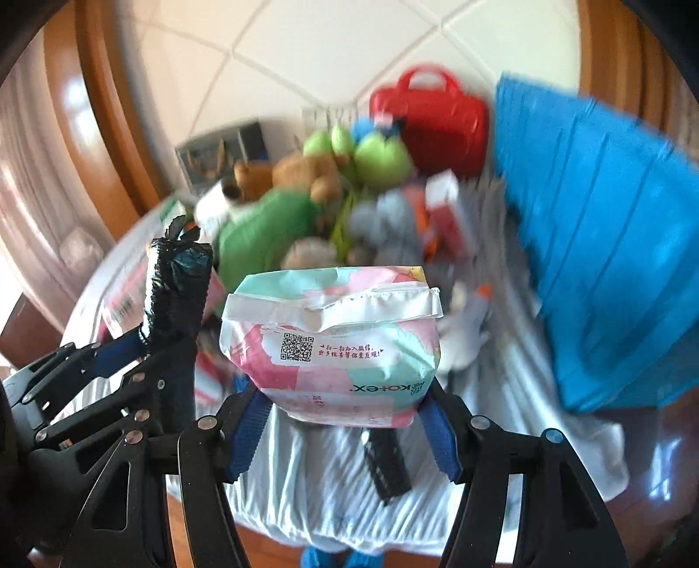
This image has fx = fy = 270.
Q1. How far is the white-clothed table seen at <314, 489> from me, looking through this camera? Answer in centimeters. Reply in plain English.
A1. The white-clothed table seen at <314, 489> sits 23.0 centimeters from the camera.

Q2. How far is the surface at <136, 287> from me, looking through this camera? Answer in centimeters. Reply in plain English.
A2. The surface at <136, 287> sits 20.0 centimeters from the camera.

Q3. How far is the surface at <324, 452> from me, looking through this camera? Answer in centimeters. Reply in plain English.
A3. The surface at <324, 452> sits 25.6 centimeters from the camera.

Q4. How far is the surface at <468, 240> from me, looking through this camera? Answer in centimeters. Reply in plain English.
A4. The surface at <468, 240> sits 38.0 centimeters from the camera.

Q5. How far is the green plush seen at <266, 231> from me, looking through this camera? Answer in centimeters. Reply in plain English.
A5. The green plush seen at <266, 231> sits 30.1 centimeters from the camera.

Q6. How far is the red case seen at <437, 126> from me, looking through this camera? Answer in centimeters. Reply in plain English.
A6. The red case seen at <437, 126> sits 50.4 centimeters from the camera.

